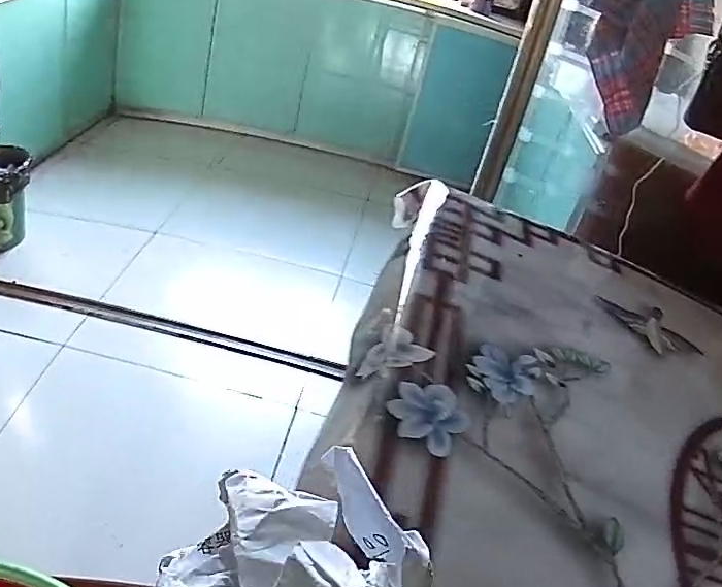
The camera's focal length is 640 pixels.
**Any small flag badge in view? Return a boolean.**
False

**From the camera's point of view, is the table at pixel (529,491) more than 0.2 m away? Return a boolean.**
True

**Could you estimate how far point (212,17) is from the camera? (in meters)**
Roughly 2.41 m.

**Which object, point (190,150) or point (450,389), has more distance to the camera?**
I think point (190,150).

